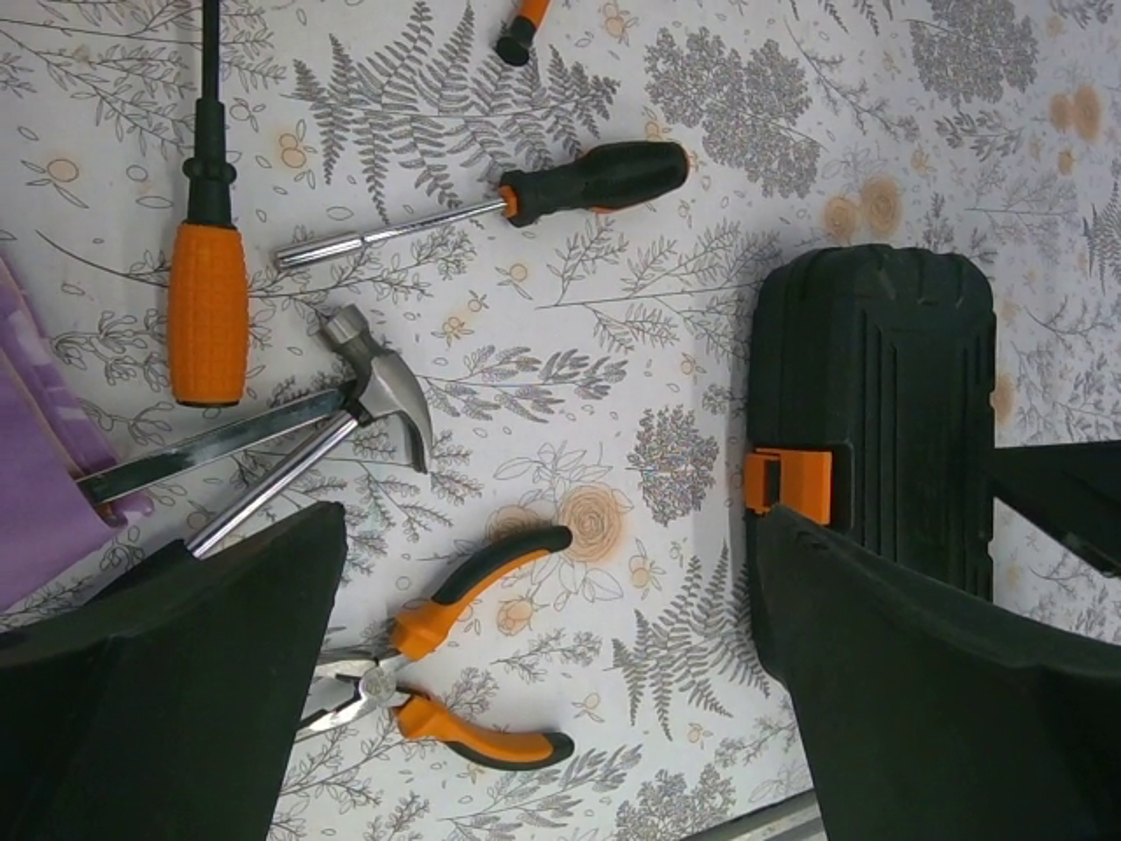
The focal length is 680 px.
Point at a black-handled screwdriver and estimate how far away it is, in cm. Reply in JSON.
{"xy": [617, 176], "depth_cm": 30.9}
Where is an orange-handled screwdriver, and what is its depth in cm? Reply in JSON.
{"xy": [207, 289], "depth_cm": 23.3}
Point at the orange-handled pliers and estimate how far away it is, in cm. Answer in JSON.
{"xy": [423, 626], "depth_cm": 28.2}
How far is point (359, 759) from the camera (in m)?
0.290
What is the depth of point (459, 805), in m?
0.312
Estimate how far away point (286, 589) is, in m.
0.118
